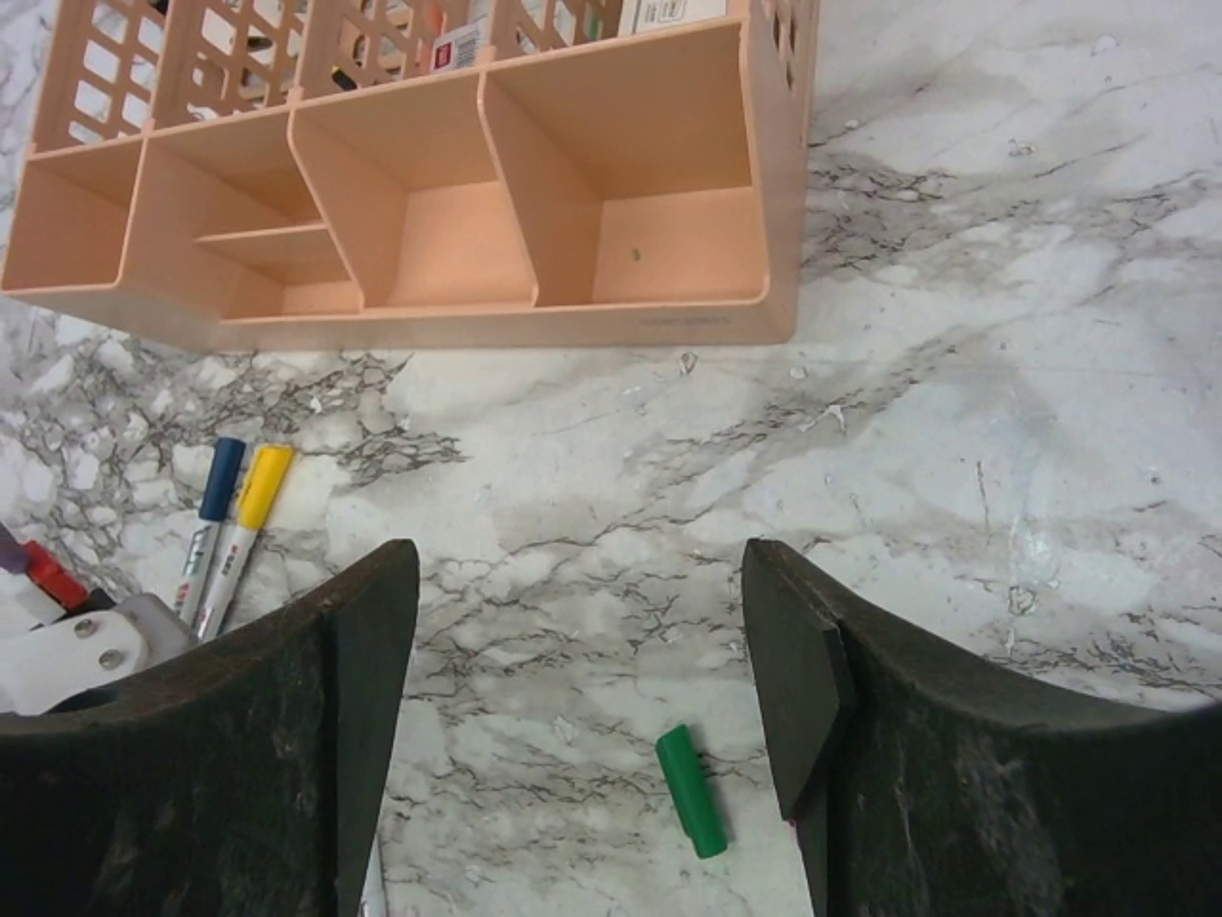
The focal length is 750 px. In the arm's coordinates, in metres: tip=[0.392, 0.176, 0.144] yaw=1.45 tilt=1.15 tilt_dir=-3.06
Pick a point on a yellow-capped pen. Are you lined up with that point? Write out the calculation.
Yellow-capped pen: at (273, 459)
Where the gripper would land if lowered straight down: (741, 587)
Error right in the picture: about -0.217 m
Error up in the picture: about 0.066 m
Picture right, in the arm's axes = (cos(yaw), sin(yaw)) = (cos(1.45), sin(1.45)) = (0.121, 0.993)
Picture up, in the arm's axes = (-sin(yaw), cos(yaw)) = (-0.993, 0.121)
Move = error right * picture right + error up * picture up = -0.217 * (0.121, 0.993) + 0.066 * (-0.993, 0.121) = (-0.092, -0.207) m
Target = tip + move = (0.392, 0.176) + (-0.092, -0.207) = (0.300, -0.031) m
Length of the move = sqrt((-0.092)^2 + (-0.207)^2) = 0.227 m
Lined up (within 0.02 m)? 0.227 >= 0.02, so no
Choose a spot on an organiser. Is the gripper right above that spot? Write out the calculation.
Organiser: at (256, 172)
Where the gripper would land if lowered straight down: (741, 587)
Error right in the picture: about -0.180 m
Error up in the picture: about 0.175 m
Picture right, in the arm's axes = (cos(yaw), sin(yaw)) = (cos(1.45), sin(1.45)) = (0.121, 0.993)
Picture up, in the arm's axes = (-sin(yaw), cos(yaw)) = (-0.993, 0.121)
Move = error right * picture right + error up * picture up = -0.180 * (0.121, 0.993) + 0.175 * (-0.993, 0.121) = (-0.196, -0.158) m
Target = tip + move = (0.392, 0.176) + (-0.196, -0.158) = (0.196, 0.018) m
Length of the move = sqrt((-0.196)^2 + (-0.158)^2) = 0.252 m
Lined up (within 0.02 m)? 0.252 >= 0.02, so no
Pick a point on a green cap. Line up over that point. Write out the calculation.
Green cap: at (676, 753)
Where the gripper would land if lowered straight down: (741, 587)
Error right in the picture: about -0.024 m
Error up in the picture: about -0.055 m
Picture right, in the arm's axes = (cos(yaw), sin(yaw)) = (cos(1.45), sin(1.45)) = (0.121, 0.993)
Picture up, in the arm's axes = (-sin(yaw), cos(yaw)) = (-0.993, 0.121)
Move = error right * picture right + error up * picture up = -0.024 * (0.121, 0.993) + (-0.055) * (-0.993, 0.121) = (0.052, -0.030) m
Target = tip + move = (0.392, 0.176) + (0.052, -0.030) = (0.444, 0.146) m
Length of the move = sqrt(0.052^2 + (-0.030)^2) = 0.060 m
Already lined up (within 0.02 m)? 0.060 >= 0.02, so no
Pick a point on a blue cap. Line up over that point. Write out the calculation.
Blue cap: at (226, 459)
Where the gripper would land if lowered straight down: (741, 587)
Error right in the picture: about -0.247 m
Error up in the picture: about 0.069 m
Picture right, in the arm's axes = (cos(yaw), sin(yaw)) = (cos(1.45), sin(1.45)) = (0.121, 0.993)
Picture up, in the arm's axes = (-sin(yaw), cos(yaw)) = (-0.993, 0.121)
Move = error right * picture right + error up * picture up = -0.247 * (0.121, 0.993) + 0.069 * (-0.993, 0.121) = (-0.098, -0.237) m
Target = tip + move = (0.392, 0.176) + (-0.098, -0.237) = (0.294, -0.061) m
Length of the move = sqrt((-0.098)^2 + (-0.237)^2) = 0.256 m
Already lined up (within 0.02 m)? 0.256 >= 0.02, so no
